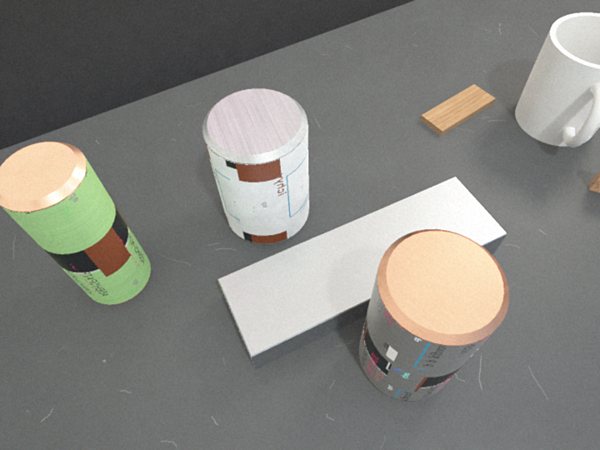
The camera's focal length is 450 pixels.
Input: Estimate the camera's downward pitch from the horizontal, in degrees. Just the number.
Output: 56
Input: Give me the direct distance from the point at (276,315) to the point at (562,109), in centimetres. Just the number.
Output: 31.8
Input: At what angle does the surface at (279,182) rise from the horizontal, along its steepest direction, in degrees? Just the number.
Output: 90
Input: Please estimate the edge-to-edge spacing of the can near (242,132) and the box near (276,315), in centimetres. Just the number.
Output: 2.3
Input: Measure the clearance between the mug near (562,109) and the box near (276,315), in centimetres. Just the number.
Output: 11.2
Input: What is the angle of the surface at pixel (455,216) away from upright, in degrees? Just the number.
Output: 90
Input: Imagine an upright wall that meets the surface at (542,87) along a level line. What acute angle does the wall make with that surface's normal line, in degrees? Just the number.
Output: 88
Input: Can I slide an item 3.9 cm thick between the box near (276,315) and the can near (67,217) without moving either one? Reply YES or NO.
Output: YES.
